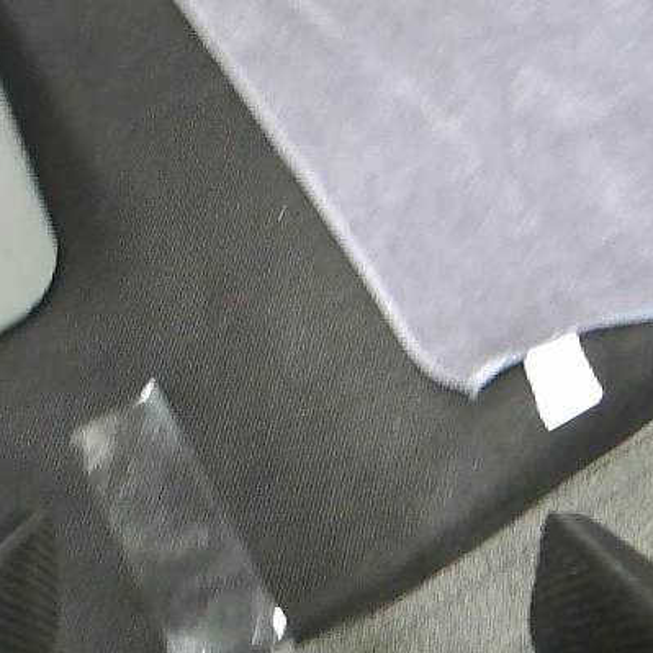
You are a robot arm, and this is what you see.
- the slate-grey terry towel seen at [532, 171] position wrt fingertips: 13.0 centimeters to the right, 1.2 centimeters up, 33.8 centimeters forward
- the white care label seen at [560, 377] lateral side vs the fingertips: right
